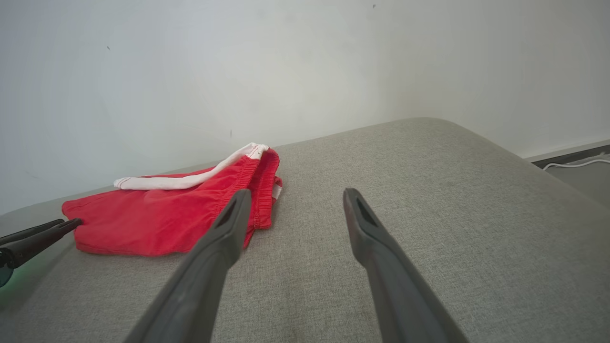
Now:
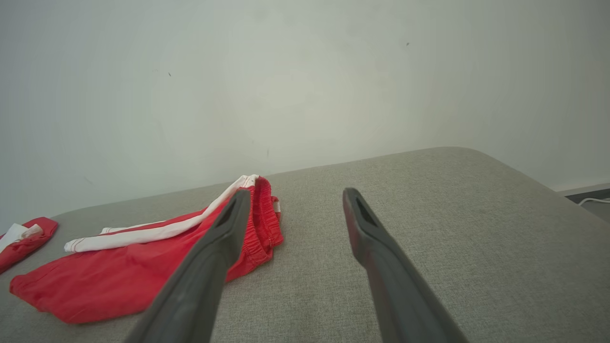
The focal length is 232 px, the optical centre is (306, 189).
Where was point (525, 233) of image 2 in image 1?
[495, 205]
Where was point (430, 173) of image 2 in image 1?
[398, 146]
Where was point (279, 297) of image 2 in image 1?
[230, 296]
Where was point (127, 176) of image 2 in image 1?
[73, 168]
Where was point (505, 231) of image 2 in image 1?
[474, 204]
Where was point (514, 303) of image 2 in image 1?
[483, 284]
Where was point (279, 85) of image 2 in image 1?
[234, 54]
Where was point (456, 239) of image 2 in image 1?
[423, 216]
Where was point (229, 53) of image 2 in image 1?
[172, 18]
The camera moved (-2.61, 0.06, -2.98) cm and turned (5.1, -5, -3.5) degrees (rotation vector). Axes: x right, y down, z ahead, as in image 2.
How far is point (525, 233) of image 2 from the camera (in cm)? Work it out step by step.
Same point in image 1: (495, 205)
Lens distortion: too large to triangulate
Depth ≈ 22.4 cm
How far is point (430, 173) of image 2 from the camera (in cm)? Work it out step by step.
Same point in image 1: (398, 146)
Lens distortion: small
With the camera's turn undone = (398, 146) rotated by (-5.1, 5, 3.5) degrees = (423, 172)
Disparity in x = 423 − 430 = -7 px, too small to triangulate
Depth ≈ 35.6 cm
